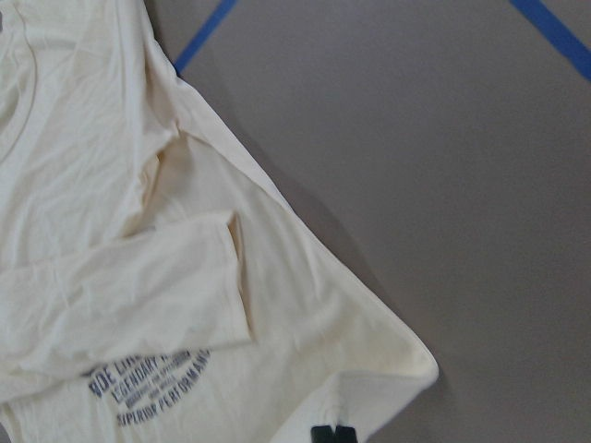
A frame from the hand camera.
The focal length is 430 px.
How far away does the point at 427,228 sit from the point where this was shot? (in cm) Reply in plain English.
The camera sees the point at 427,228 at a depth of 25.5 centimeters.
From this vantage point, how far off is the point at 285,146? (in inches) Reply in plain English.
The point at 285,146 is at a depth of 11.4 inches.
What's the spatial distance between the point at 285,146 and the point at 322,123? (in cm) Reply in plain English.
The 3D distance between the point at 285,146 and the point at 322,123 comes to 3.0 centimeters.
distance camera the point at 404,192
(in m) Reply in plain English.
The camera sees the point at 404,192 at a depth of 0.259 meters.
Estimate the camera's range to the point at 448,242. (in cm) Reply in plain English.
In this image, the depth of the point at 448,242 is roughly 25.0 centimeters.
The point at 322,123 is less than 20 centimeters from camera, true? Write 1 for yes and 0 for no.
0
